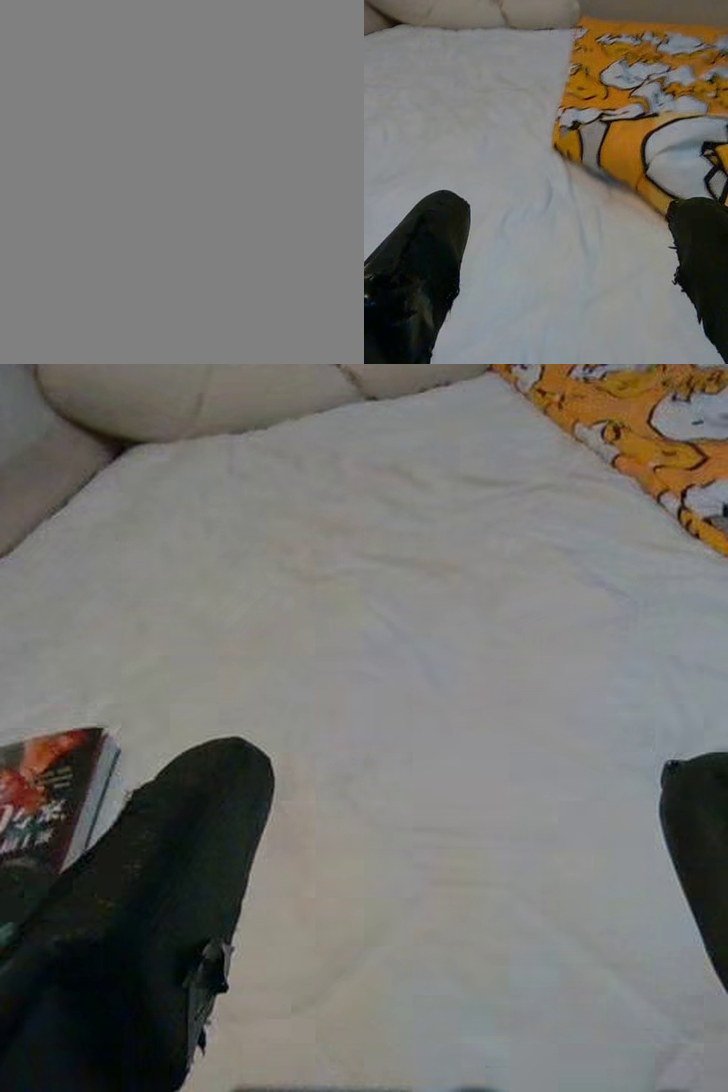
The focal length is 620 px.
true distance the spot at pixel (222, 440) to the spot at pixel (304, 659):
28.0 in
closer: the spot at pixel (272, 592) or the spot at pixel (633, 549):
the spot at pixel (633, 549)
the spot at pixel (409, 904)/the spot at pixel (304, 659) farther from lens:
the spot at pixel (304, 659)
